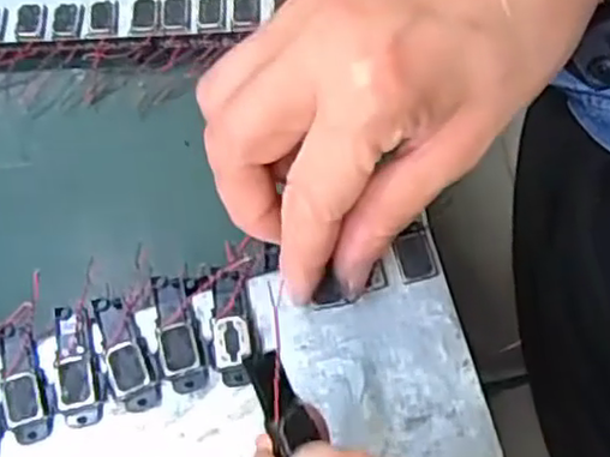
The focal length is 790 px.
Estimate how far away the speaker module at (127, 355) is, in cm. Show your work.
Endpoints: (103, 299), (144, 410)
Real span ≈ 4.0 cm
Span in pixels = √((144 - 103)² + (410 - 299)²) = 118 px
Distance = focal length · real span / span in pixels = 790 · 4.0 / 118 = 26.8 cm
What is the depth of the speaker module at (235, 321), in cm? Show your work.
Endpoints: (230, 270), (235, 387)
Real span ≈ 3.9 cm
Span in pixels = √((235 - 230)² + (387 - 270)²) = 117 px
Distance = focal length · real span / span in pixels = 790 · 3.9 / 117 = 26.3 cm
